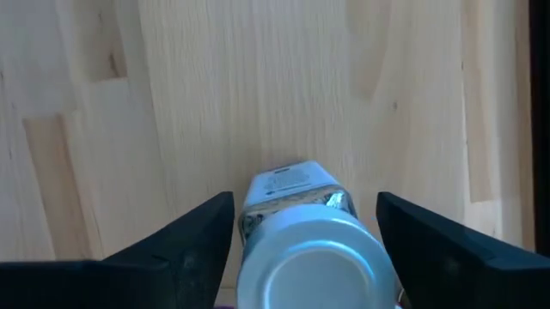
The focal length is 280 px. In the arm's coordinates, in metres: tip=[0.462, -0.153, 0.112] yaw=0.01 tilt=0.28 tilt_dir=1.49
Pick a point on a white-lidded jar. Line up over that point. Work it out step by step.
White-lidded jar: pixel (318, 264)
Spot straight below the gripper: (307, 203)
Gap right in the image ≈ -0.002 m
Gap up in the image ≈ -0.008 m
Image right, in the arm's axes = (cos(yaw), sin(yaw)) = (cos(0.01), sin(0.01)) = (1.000, 0.010)
Image up, in the arm's axes = (-sin(yaw), cos(yaw)) = (-0.010, 1.000)
Move = gap right · image right + gap up · image up = -0.002 · (1.000, 0.010) + (-0.008) · (-0.010, 1.000) = (-0.002, -0.008) m
Goal = tip + move = (0.462, -0.153) + (-0.002, -0.008) = (0.460, -0.161) m
Distance to move = √((-0.002)² + (-0.008)²) = 0.008 m
Already lined up (within 0.02 m)? 0.008 < 0.02, so yes
